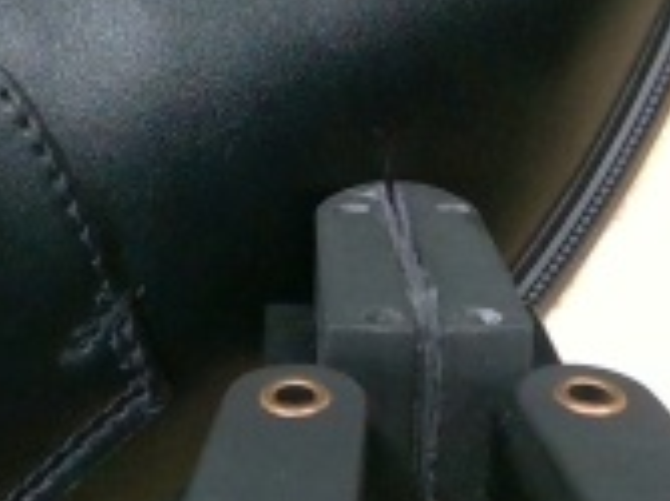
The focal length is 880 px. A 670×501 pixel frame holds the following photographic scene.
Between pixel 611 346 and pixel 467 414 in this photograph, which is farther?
pixel 611 346

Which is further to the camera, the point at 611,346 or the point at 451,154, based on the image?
the point at 611,346

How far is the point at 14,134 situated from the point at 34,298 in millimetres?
16

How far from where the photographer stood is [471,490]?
0.08m

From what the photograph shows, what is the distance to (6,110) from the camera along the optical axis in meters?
0.08

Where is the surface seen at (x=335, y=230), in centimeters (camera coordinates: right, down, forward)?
(0.0, -0.2, 9.2)

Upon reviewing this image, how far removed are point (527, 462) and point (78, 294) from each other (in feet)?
0.15

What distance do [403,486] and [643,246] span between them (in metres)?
0.07

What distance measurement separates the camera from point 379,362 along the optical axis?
0.261 feet

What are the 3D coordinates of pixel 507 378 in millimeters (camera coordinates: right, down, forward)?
(16, 12, 80)

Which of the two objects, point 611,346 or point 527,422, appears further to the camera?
point 611,346

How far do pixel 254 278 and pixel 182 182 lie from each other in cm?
1.4

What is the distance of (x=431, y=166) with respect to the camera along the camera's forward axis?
10.4 centimetres

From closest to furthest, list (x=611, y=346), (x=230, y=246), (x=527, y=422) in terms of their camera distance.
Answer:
(x=527, y=422) → (x=230, y=246) → (x=611, y=346)

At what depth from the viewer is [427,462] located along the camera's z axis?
3.26 inches

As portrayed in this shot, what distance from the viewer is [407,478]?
0.08 meters

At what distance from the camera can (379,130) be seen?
97 mm

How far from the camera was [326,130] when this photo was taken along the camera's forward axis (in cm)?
9.4

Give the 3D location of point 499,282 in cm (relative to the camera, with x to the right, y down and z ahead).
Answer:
(1.6, 0.3, 8.5)

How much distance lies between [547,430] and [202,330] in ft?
0.13

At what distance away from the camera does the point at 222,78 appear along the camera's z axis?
88mm

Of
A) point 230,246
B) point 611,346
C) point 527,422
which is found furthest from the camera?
point 611,346

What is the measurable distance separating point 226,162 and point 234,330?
0.02m
